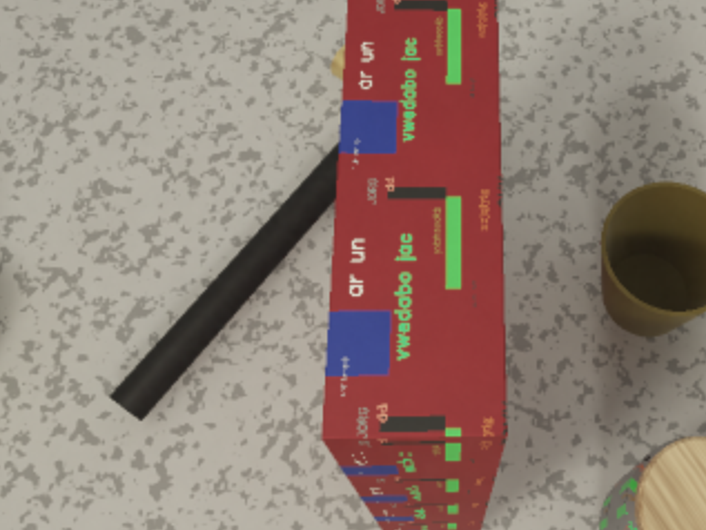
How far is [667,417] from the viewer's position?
0.586 meters

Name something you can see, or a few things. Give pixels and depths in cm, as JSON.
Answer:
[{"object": "box", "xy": [419, 230], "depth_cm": 31.7}, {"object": "cup", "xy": [667, 257], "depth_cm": 61.6}]

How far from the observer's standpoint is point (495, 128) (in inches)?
12.92

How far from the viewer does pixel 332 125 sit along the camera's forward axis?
2.254 ft

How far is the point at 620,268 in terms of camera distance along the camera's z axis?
2.038 ft

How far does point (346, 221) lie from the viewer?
32.1cm

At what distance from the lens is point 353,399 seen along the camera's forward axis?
299mm
